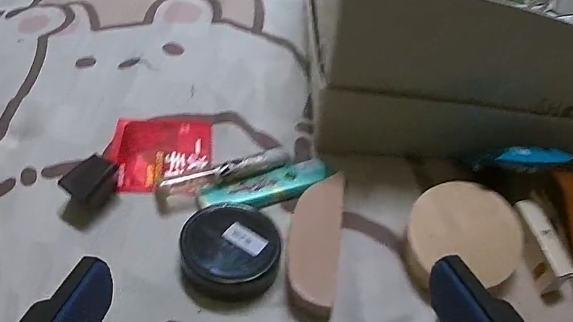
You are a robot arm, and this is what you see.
Looking at the frame, which way is the black round tin @ (231, 248) from the red packet, up or down?
Answer:
down
left or right: which way does the cardboard box @ (418, 67) go to reach the black round tin @ (231, 248)?
Answer:
left
To bring the cardboard box @ (418, 67) to the red packet, should the robot move it toward the left or the right side of the image?
Answer:
left
